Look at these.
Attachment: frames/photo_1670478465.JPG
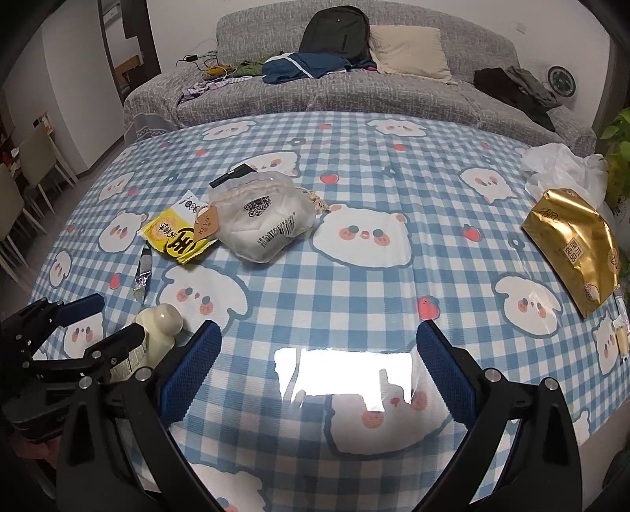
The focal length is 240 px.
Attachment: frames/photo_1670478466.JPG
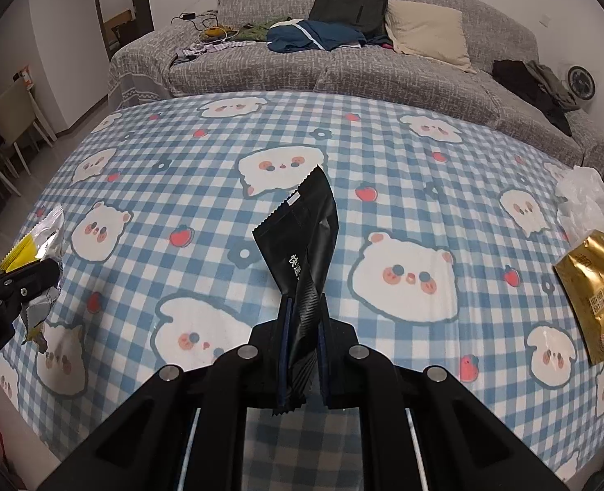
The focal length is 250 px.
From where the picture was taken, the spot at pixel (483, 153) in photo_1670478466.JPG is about 30.9 cm away.
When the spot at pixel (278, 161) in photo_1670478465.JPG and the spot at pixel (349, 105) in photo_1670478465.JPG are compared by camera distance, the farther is the spot at pixel (349, 105) in photo_1670478465.JPG.
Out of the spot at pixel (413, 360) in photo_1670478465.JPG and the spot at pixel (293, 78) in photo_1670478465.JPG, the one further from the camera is the spot at pixel (293, 78) in photo_1670478465.JPG.
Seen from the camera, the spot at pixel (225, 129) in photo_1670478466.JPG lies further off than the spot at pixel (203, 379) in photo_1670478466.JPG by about 25.5 cm.
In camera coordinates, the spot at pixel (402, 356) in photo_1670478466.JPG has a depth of 16.4 cm.
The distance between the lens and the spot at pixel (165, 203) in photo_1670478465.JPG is 28.8 cm.
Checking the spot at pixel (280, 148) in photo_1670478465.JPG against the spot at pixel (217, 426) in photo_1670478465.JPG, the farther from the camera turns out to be the spot at pixel (280, 148) in photo_1670478465.JPG.
